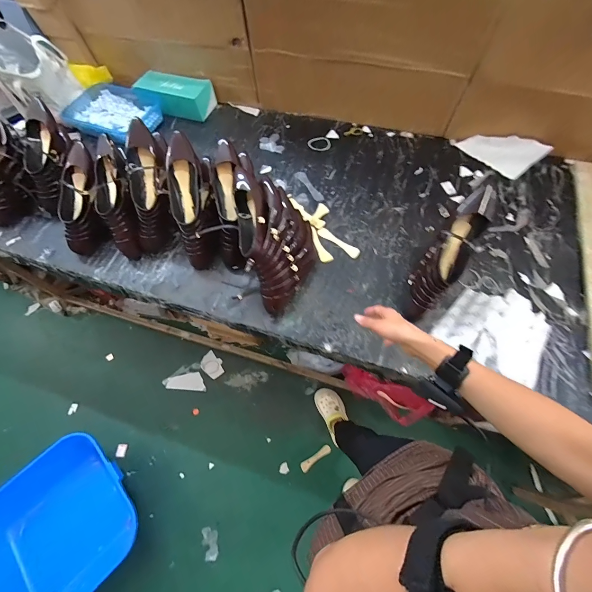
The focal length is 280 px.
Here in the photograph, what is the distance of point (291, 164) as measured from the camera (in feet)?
3.332

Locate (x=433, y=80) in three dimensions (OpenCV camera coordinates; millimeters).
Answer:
(479, -750, 990)

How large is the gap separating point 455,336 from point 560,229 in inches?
19.10

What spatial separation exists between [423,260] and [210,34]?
1.051 m

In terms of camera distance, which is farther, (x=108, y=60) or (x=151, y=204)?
(x=108, y=60)

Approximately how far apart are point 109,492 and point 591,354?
1.892 m

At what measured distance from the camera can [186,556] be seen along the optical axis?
1123 millimetres

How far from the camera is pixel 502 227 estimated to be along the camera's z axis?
861 mm

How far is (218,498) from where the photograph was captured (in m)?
1.209

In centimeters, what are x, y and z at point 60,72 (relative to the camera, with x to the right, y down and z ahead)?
(-85.9, -81.7, 103.9)

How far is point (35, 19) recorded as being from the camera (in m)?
1.047

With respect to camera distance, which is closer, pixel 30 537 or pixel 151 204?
pixel 151 204

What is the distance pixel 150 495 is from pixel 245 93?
5.583 feet

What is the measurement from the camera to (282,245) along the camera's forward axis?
0.723 meters

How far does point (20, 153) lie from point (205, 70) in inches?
27.52

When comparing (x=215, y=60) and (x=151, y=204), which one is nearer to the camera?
(x=151, y=204)

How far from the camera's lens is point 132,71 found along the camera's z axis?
1257 mm

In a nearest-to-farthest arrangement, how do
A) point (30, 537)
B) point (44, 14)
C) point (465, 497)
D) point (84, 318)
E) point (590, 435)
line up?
point (590, 435), point (465, 497), point (44, 14), point (30, 537), point (84, 318)

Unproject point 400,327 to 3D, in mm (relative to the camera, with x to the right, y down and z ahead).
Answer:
(176, 54, 477)

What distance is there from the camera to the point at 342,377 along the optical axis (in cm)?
126.1

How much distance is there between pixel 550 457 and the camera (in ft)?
1.089

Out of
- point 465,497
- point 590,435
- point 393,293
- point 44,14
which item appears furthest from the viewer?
point 44,14

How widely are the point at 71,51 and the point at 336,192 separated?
1.216m
